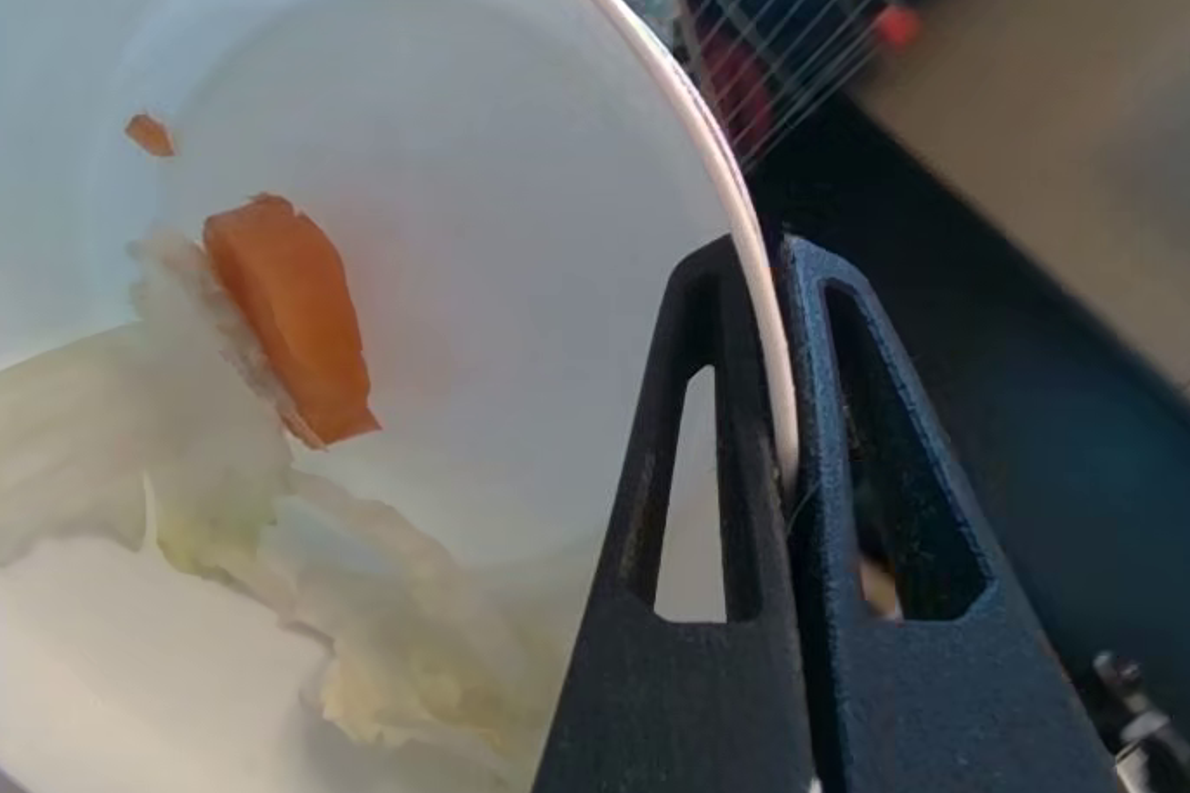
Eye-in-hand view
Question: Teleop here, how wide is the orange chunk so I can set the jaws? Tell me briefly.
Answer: Roughly 1.4 cm.

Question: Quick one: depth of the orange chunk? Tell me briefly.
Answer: Depth: 15.4 cm.

